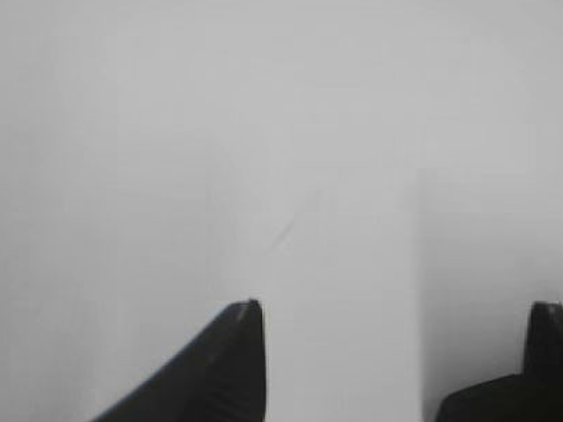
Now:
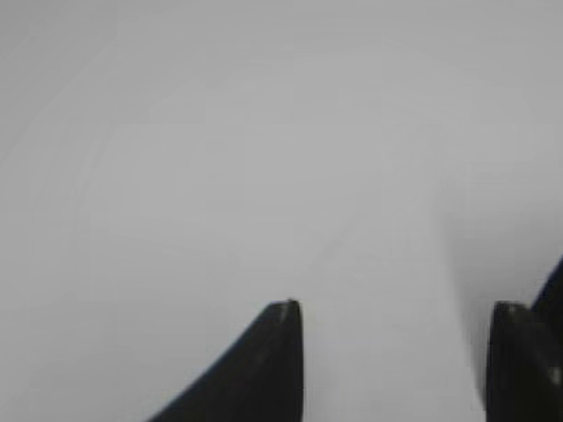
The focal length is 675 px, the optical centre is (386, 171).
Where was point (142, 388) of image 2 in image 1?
hidden
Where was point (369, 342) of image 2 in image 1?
[401, 384]
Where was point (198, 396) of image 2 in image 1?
on the gripper
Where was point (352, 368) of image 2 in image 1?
[382, 411]
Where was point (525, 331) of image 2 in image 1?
on the gripper
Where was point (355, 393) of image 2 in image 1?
out of view
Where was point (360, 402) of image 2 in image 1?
out of view
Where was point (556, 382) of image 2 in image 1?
on the gripper
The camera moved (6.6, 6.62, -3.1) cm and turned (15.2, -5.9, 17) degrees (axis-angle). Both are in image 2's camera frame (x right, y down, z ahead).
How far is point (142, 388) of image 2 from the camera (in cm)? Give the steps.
In image 1: hidden, so can't triangulate
Depth ≈ 21.4 cm
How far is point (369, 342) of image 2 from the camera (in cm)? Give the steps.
In image 1: (401, 384)
Lens distortion: small
With the camera's turn undone = (401, 384) rotated by (-15.2, 5.9, -17) degrees = (577, 579)
Parallax in y = 579 − 342 = 237 px
Pixels from centre = 579 − 171 = 408 px
Depth = (focal length × move down − pixels from centre × move ahead) ÷ parallax = (675 × 6.62 − 408 × (-3.1)) ÷ 237 = (4468.5 − (-1264.8)) ÷ 237 = 5733.3 ÷ 237 = 24.2 cm
